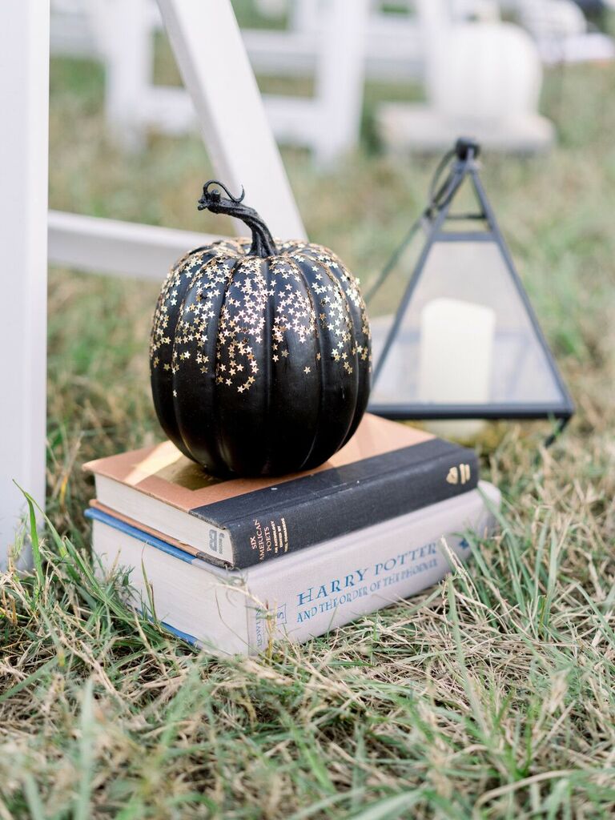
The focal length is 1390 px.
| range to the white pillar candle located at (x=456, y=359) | 47 inches |
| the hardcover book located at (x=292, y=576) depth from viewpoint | 38 inches |
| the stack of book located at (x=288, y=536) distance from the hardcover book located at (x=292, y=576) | 1 inch |
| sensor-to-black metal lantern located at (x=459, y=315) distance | 47 inches |
